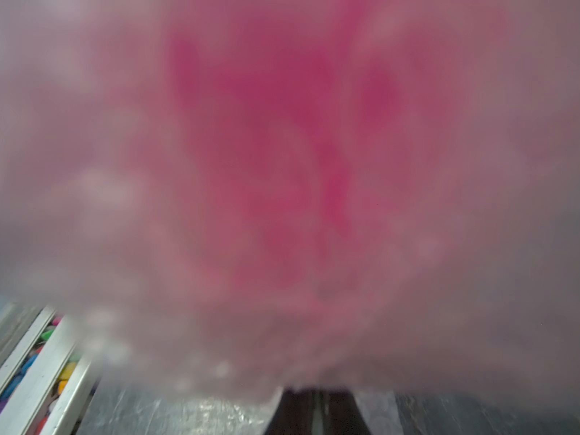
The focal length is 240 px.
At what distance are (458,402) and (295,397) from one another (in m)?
0.114

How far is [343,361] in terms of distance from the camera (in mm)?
74

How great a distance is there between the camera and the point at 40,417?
0.155 m

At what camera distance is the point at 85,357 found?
0.173m

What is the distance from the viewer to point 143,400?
0.150 metres

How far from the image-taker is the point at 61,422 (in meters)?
0.150

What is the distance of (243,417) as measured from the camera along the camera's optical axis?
0.446 feet

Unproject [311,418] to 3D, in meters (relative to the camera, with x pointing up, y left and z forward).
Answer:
(-0.050, -0.006, 0.066)

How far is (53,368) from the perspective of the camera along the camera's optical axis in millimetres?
172

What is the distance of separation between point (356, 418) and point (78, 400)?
0.573 feet

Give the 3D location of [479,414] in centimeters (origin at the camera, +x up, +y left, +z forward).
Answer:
(-9.6, -9.9, 12.0)

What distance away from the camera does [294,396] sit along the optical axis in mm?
70

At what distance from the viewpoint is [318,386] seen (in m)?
0.072

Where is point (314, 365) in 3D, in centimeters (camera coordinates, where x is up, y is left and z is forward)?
(-4.1, -0.8, 7.4)
